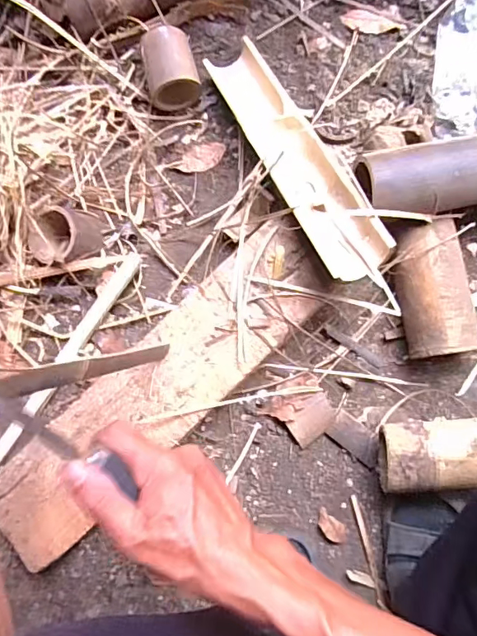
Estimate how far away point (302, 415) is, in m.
0.584
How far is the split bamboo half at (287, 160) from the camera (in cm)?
57.3
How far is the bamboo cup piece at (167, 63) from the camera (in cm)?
63.5
